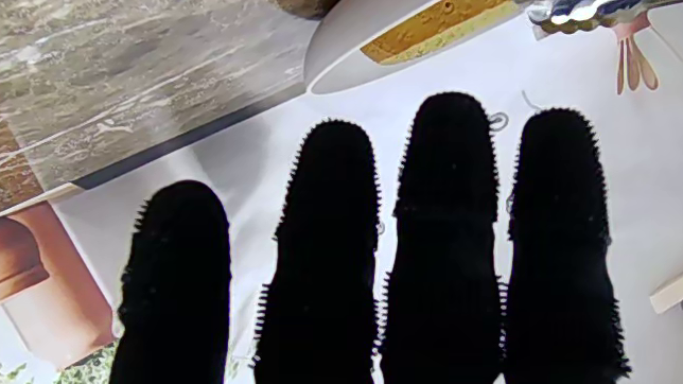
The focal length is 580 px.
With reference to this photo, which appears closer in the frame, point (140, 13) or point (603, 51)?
point (140, 13)

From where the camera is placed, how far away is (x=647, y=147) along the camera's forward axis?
719 mm

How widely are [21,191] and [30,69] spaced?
10.62 inches

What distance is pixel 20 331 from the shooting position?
627 millimetres

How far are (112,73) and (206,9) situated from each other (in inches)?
2.46

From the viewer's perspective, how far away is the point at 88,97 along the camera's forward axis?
0.311 meters

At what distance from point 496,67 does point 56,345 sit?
0.578 metres

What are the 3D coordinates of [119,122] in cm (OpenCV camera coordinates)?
(-13.7, -4.3, 39.5)

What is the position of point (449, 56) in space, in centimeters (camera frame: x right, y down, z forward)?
(13.4, -16.5, 70.7)

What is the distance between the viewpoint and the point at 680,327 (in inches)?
26.98

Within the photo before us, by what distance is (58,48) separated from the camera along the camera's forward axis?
9.16 inches

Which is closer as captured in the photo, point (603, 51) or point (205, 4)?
point (205, 4)

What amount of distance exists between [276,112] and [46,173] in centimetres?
26.8

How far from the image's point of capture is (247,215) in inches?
26.36

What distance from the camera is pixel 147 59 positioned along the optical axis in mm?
291

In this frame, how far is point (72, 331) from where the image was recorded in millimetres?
633

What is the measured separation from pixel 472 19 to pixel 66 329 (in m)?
0.507

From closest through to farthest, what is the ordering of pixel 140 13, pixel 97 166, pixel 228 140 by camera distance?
pixel 140 13 < pixel 97 166 < pixel 228 140

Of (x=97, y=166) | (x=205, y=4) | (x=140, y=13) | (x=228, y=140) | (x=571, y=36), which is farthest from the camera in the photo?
(x=571, y=36)

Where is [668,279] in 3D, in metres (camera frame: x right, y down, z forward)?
(0.426, 0.113, 0.694)

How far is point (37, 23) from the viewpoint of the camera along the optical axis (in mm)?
205

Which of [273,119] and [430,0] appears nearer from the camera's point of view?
[430,0]

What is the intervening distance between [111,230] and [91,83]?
1.273 ft
